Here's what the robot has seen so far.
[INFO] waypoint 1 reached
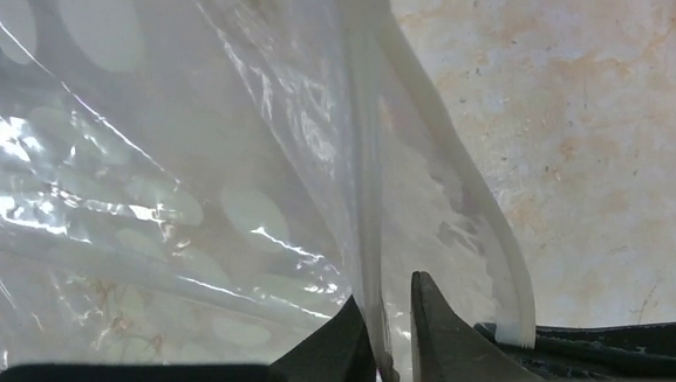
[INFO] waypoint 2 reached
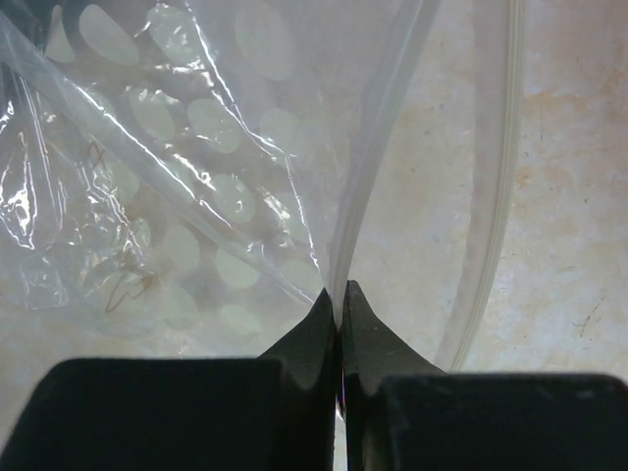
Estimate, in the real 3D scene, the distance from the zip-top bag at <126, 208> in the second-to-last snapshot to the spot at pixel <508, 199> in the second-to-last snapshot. around 22.1 centimeters
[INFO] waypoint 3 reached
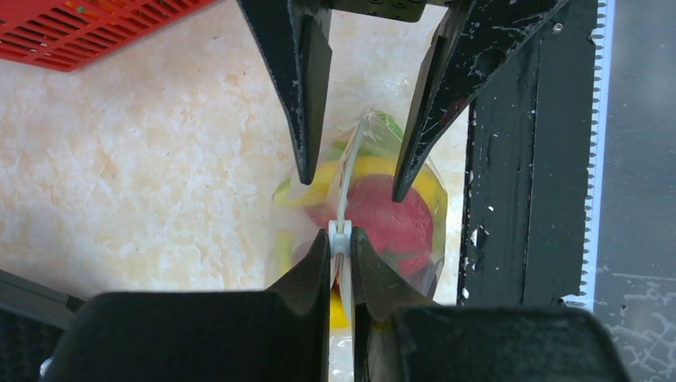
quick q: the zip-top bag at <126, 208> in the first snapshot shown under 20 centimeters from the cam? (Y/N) N
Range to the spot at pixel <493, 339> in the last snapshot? around 3.1 centimeters
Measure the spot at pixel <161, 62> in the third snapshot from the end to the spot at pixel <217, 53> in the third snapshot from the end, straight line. around 3.0 centimeters
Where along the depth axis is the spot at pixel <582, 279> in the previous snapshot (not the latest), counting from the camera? around 29.2 centimeters
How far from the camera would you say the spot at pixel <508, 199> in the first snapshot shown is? around 30.1 centimeters
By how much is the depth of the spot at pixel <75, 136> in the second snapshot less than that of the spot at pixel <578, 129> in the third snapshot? 7.6 centimeters
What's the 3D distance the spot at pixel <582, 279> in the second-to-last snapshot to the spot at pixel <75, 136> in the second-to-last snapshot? around 35.5 centimeters
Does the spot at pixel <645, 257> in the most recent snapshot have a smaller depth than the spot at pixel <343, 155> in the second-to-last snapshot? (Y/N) N
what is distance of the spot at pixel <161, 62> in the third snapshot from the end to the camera around 28.8 centimeters
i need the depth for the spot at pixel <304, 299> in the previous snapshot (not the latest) around 29.4 centimeters
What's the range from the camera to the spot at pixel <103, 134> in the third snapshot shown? around 44.8 centimeters
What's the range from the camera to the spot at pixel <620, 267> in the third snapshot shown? around 34.1 centimeters
